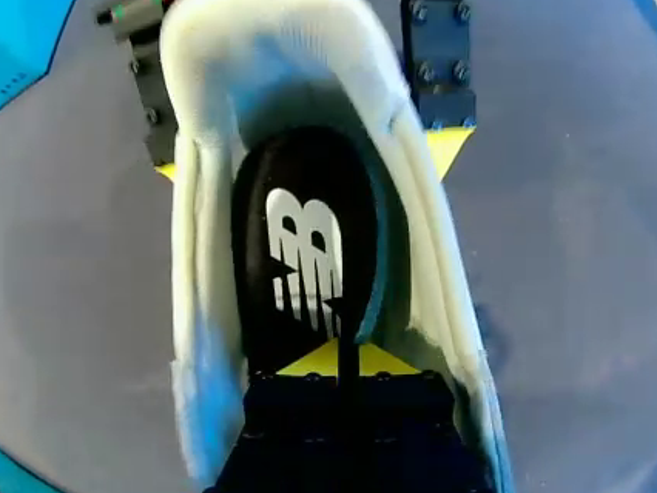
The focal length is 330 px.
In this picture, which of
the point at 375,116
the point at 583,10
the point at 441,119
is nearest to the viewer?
the point at 375,116

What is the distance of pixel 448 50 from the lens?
0.271 ft

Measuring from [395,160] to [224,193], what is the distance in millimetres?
49

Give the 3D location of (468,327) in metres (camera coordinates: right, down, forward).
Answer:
(0.032, 0.019, 0.070)

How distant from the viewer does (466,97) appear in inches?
3.52

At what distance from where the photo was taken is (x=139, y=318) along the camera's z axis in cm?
16.7

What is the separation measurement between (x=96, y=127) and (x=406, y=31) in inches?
8.15

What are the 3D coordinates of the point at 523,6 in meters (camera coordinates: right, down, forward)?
(0.135, -0.165, 0.151)

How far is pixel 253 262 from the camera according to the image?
0.343ft

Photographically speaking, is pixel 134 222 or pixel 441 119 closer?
pixel 441 119

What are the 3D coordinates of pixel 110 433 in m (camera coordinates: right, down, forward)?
(-0.160, 0.140, 0.168)

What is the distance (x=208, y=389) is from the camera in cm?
7.9

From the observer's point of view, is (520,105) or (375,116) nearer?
(375,116)

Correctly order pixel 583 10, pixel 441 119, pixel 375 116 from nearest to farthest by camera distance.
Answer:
1. pixel 375 116
2. pixel 441 119
3. pixel 583 10

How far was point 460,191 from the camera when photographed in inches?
6.08

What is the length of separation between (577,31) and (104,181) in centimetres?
34.9

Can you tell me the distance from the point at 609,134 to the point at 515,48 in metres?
0.09

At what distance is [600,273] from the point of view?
147mm

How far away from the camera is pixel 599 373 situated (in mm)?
145

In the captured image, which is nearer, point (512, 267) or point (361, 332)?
point (361, 332)

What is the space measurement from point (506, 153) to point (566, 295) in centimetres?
8.9

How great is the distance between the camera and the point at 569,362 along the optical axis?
0.15 metres

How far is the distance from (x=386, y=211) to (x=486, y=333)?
10.0 cm
